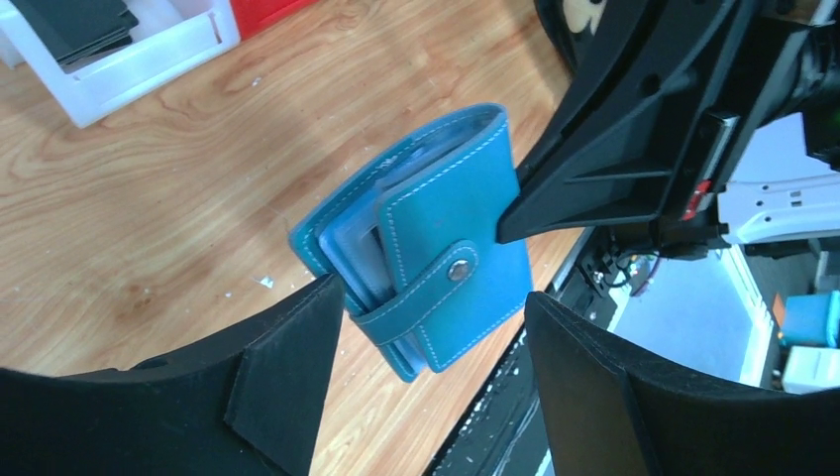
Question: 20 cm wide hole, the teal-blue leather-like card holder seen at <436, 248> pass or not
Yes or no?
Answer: yes

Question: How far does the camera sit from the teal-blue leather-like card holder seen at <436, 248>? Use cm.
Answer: 15.6 cm

